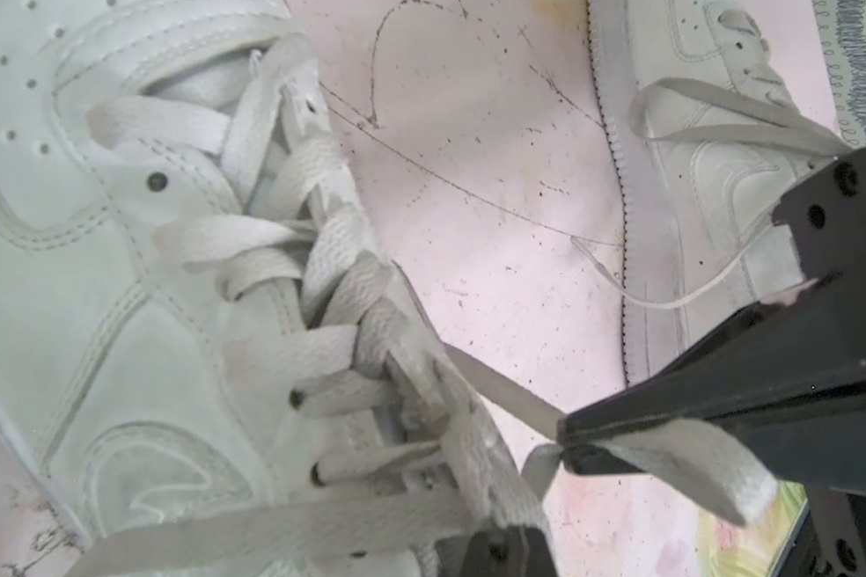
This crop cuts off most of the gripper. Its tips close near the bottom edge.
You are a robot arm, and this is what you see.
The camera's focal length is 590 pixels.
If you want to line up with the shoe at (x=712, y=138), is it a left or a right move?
right
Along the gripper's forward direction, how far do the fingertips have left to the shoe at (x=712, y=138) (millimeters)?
210 millimeters
